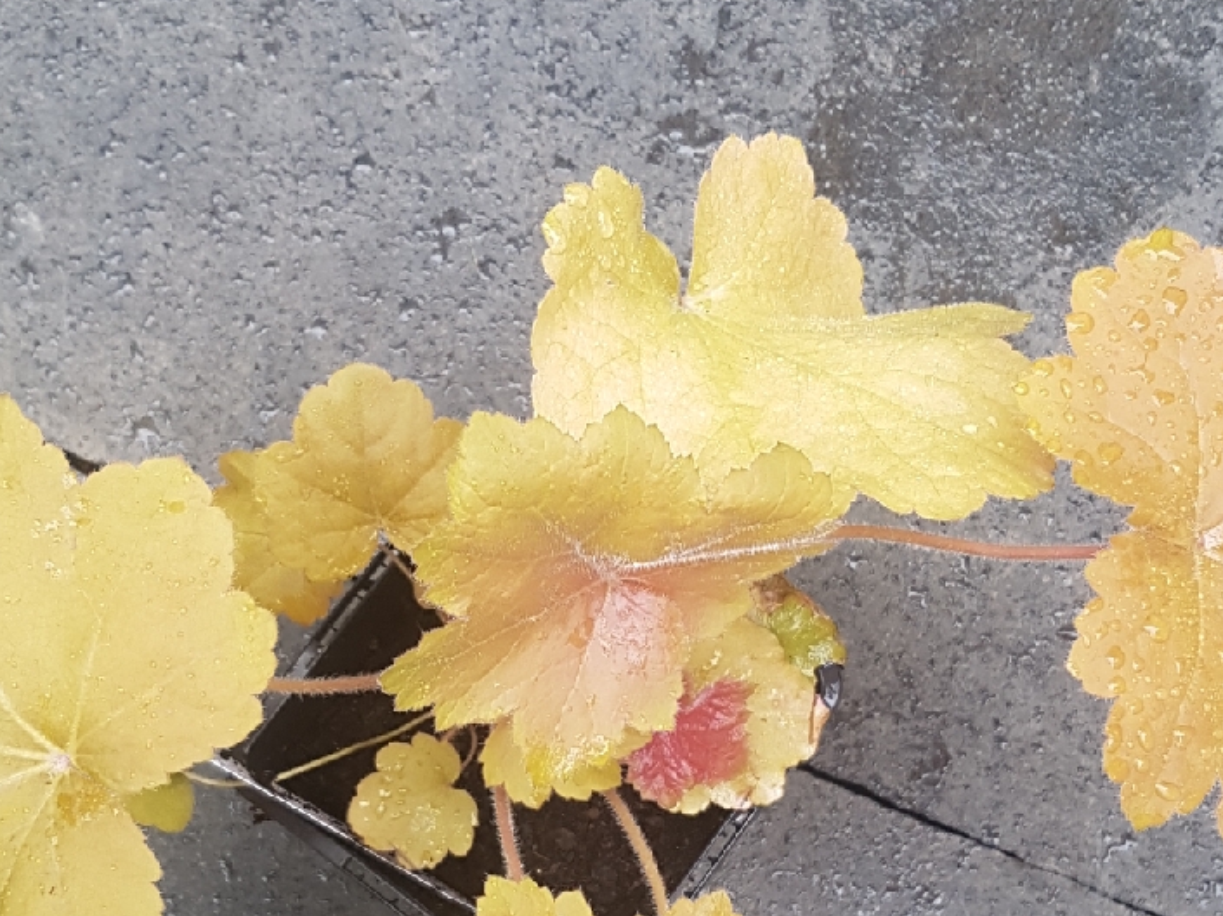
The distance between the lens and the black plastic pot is 452 mm.
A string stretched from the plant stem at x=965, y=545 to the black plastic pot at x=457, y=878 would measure 135 mm.
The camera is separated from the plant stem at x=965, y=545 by 372 mm.
